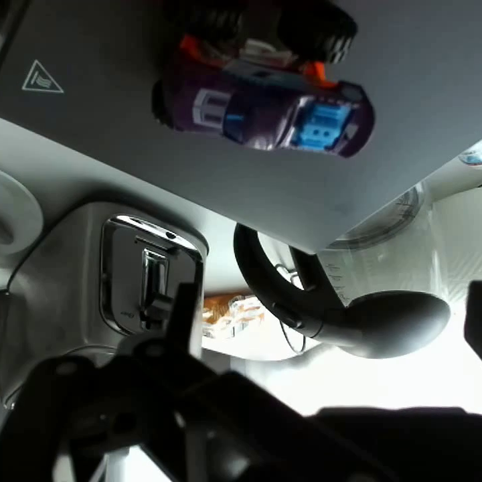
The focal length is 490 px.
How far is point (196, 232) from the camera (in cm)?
62.6
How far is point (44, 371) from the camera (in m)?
0.11
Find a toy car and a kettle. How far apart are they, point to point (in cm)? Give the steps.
Toy car: at (264, 110), depth ≈ 16.2 cm
Kettle: at (393, 322), depth ≈ 42.8 cm
Difference in the image plane ≈ 16.7 cm
Depth difference = 42.8 - 16.2 = 26.6 cm
Straight-line distance = sqrt(difference in the image plane^2 + depth difference^2) = sqrt(16.7^2 + 26.6^2) = 31.4 cm
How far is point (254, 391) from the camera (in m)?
0.09
